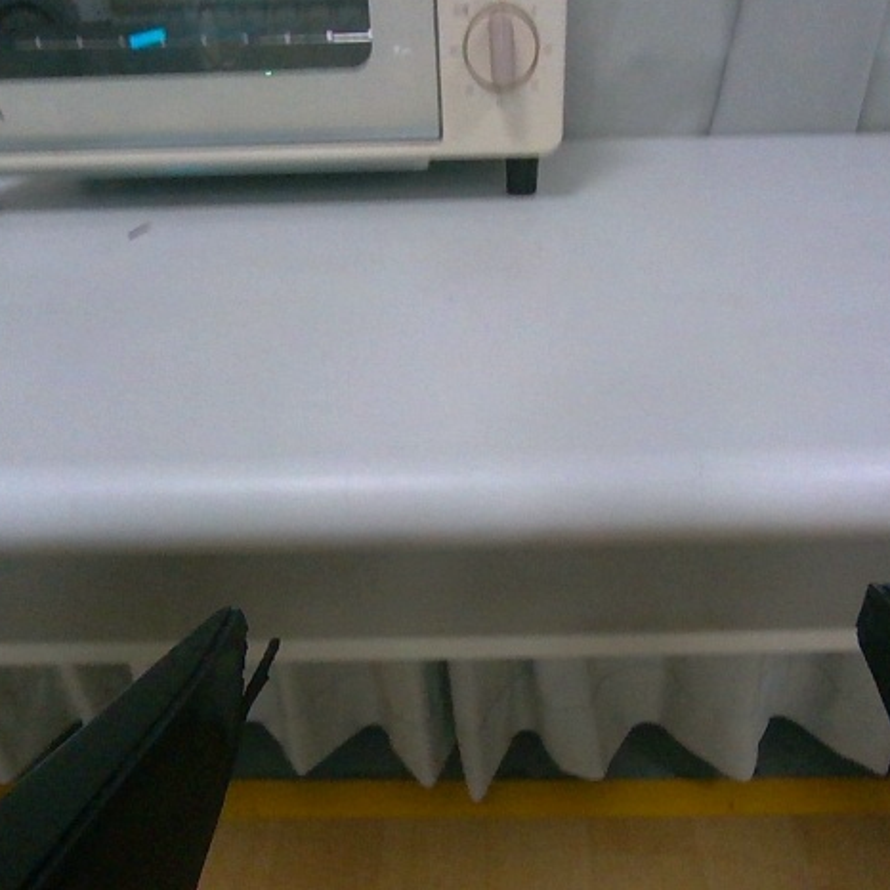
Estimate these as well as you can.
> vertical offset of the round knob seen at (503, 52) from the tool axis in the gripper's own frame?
For the arm to point straight at the round knob seen at (503, 52), its up/down shift in the gripper's frame is 46 mm up.
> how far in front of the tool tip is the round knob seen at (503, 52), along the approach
The round knob seen at (503, 52) is 404 mm ahead.
